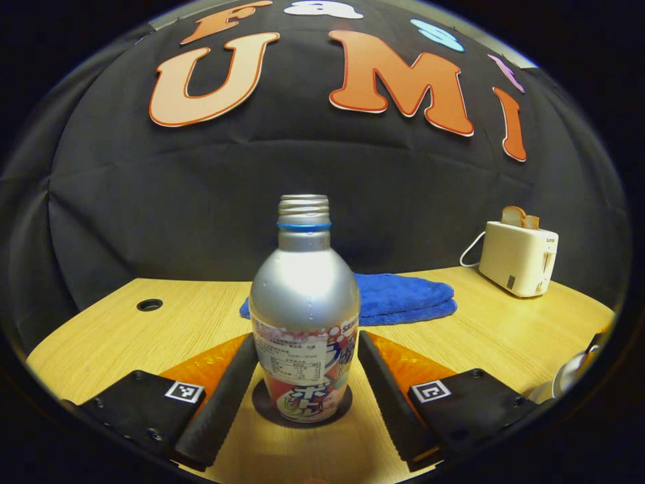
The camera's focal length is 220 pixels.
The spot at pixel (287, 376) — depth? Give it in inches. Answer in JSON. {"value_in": 3.8}
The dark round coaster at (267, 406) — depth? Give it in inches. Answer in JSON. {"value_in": 4.7}
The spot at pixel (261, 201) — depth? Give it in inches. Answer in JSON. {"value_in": 13.8}
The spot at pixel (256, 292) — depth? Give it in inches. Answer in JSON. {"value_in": 3.9}
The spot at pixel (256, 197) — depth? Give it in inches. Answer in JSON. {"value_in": 13.7}
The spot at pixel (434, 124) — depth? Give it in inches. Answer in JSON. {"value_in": 13.3}
